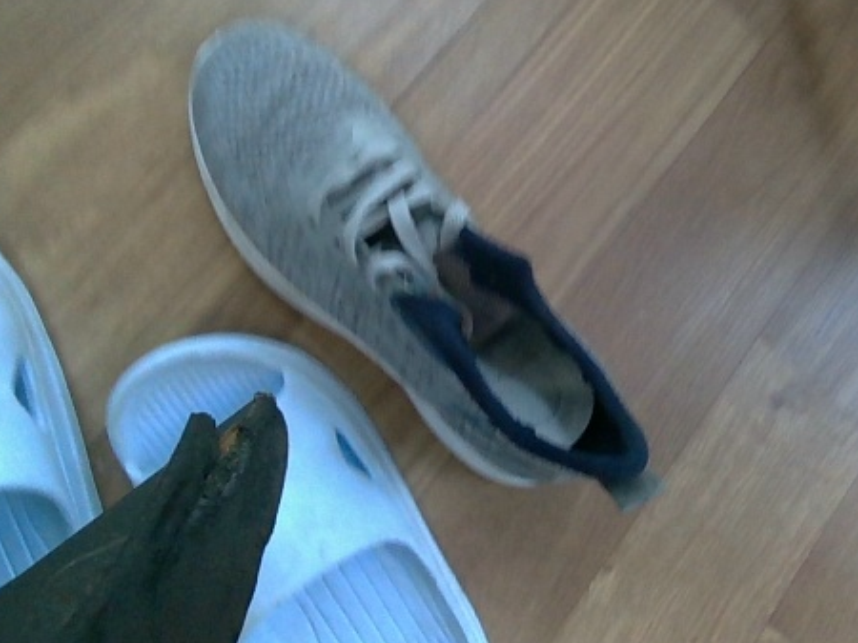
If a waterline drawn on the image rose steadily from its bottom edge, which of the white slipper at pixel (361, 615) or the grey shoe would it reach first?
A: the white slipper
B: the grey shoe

A

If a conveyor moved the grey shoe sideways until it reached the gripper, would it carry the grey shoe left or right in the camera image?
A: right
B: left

A

